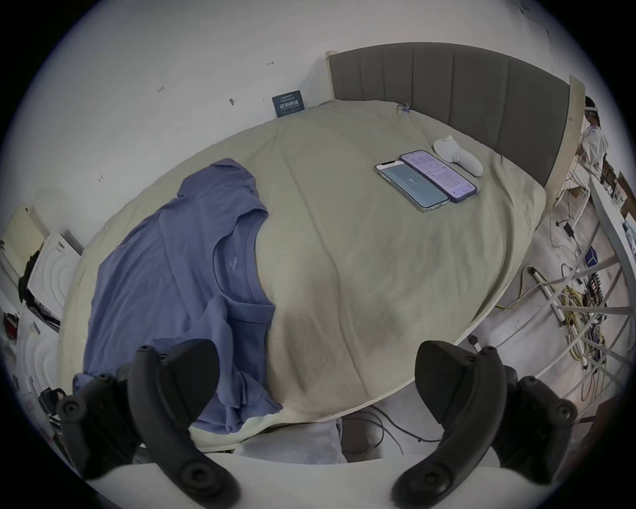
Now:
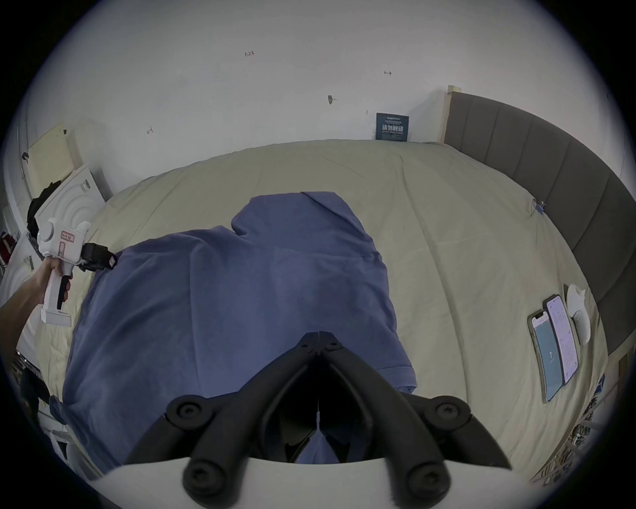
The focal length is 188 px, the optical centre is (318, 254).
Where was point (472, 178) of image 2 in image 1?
[342, 113]
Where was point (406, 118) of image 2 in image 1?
[298, 92]
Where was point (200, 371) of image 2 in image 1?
[168, 257]
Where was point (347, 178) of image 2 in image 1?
[243, 149]
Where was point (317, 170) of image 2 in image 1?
[225, 154]
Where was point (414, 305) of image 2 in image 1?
[269, 184]
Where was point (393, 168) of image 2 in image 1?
[277, 131]
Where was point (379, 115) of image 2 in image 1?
[274, 99]
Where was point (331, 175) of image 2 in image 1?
[233, 152]
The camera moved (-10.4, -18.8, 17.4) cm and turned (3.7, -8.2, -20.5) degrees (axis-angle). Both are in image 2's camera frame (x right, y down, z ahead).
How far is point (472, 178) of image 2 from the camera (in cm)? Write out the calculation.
In image 1: (342, 113)
Lens distortion: too large to triangulate
Depth ~ 39.6 cm
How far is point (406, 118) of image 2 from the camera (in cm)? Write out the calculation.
In image 1: (298, 92)
Lens distortion: too large to triangulate
Depth ~ 71.1 cm
